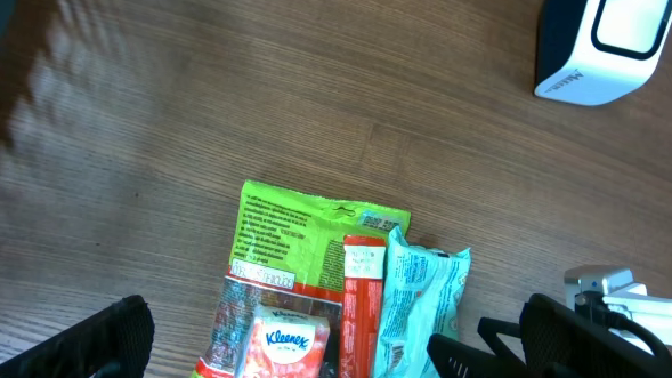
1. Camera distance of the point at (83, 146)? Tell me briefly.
Looks like 0.278 meters.
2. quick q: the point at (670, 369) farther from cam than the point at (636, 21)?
nope
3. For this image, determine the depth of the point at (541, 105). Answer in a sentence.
It's about 0.370 meters away.
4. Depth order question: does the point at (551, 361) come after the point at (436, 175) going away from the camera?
nope
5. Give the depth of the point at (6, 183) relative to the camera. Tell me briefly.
Close to 0.265 meters.
